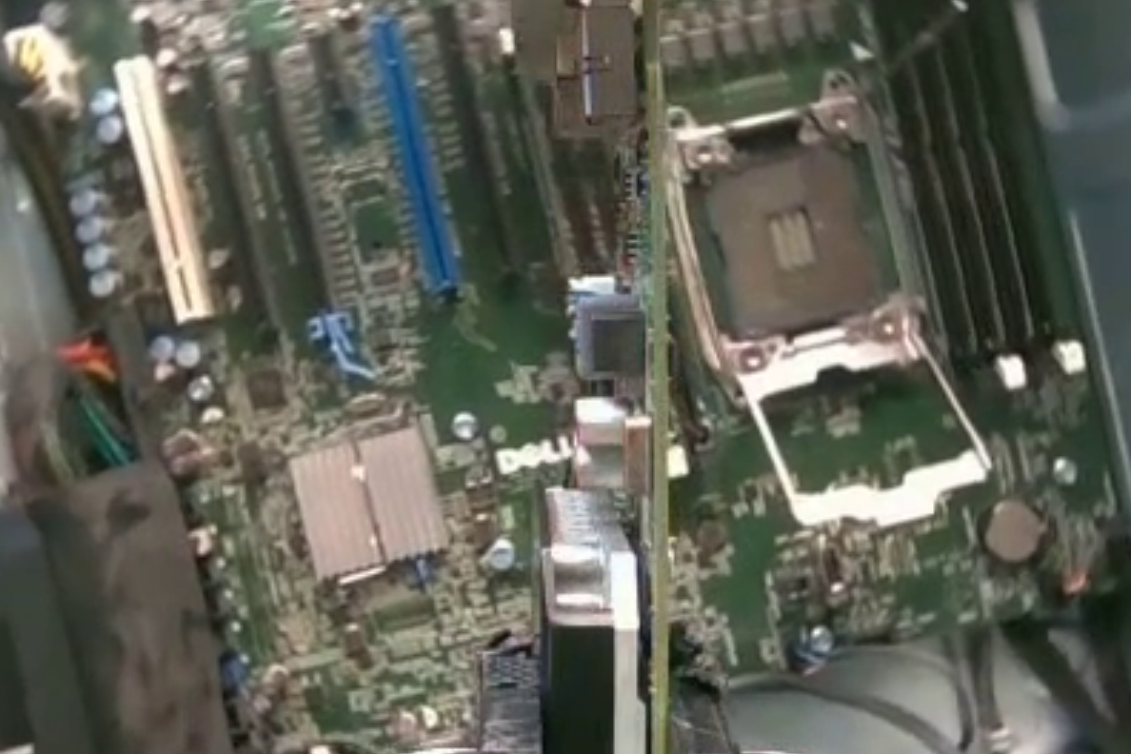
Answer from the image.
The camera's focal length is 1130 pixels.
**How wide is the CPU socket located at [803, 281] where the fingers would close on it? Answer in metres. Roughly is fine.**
~0.08 metres

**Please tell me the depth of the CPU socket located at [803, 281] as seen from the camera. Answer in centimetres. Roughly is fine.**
~38 centimetres

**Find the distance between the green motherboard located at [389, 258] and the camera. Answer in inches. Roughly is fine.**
~15 inches

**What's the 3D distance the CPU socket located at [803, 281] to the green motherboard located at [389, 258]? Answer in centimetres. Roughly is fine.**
~14 centimetres

